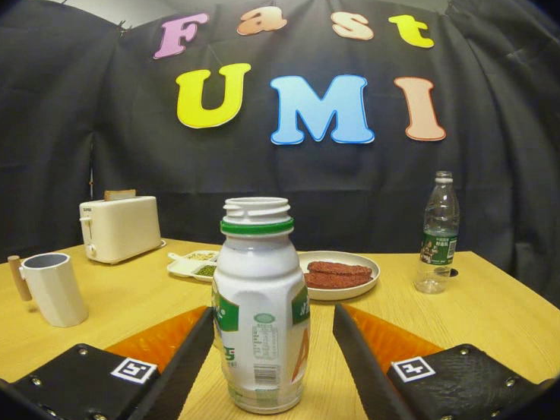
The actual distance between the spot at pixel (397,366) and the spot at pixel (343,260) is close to forty-six centimetres.
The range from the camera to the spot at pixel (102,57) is eighty-five centimetres.
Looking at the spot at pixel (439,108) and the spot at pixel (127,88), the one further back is the spot at pixel (127,88).
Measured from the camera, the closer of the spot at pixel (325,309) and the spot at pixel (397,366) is the spot at pixel (397,366).
